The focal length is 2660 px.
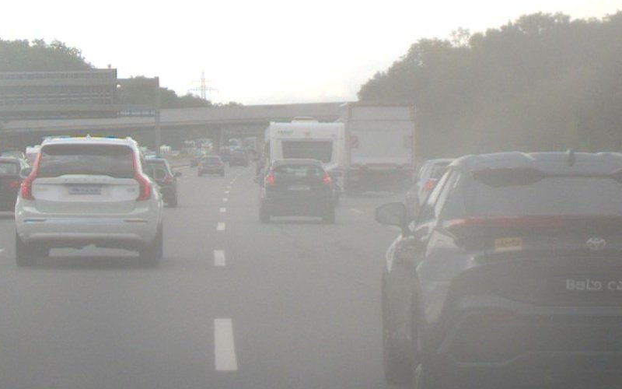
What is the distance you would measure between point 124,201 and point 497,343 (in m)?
20.9

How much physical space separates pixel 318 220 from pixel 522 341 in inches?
1803

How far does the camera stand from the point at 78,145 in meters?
34.1

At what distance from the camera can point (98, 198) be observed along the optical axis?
33.7m

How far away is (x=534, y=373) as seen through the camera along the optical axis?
13178 mm

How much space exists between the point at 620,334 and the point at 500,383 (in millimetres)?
632

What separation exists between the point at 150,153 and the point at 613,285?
2105 cm

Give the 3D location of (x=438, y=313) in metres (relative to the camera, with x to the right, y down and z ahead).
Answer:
(0.63, 0.58, 13.18)

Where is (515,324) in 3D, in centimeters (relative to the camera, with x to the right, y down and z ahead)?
(100, 63, 1317)

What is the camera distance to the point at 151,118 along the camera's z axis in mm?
33882

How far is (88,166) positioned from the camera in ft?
111

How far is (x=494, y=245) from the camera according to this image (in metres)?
13.2

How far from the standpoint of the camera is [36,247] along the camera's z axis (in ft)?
111

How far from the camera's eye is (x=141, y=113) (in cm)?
3379

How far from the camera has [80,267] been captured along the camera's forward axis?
33.8 metres

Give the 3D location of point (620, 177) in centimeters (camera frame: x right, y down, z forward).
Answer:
(151, -8, 1318)
